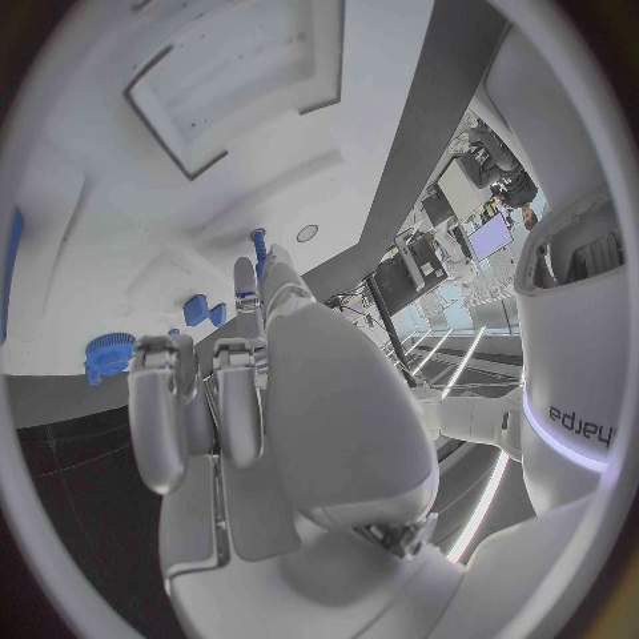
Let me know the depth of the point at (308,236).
17.0 centimetres
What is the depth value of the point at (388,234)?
31.4 centimetres
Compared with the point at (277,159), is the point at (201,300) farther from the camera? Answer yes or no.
Yes
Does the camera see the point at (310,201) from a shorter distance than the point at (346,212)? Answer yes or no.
Yes
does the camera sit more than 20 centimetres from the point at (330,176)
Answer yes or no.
No
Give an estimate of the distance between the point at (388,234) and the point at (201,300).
31.9 centimetres
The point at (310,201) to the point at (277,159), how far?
5.0 centimetres
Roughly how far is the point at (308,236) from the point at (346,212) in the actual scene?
4.5 centimetres
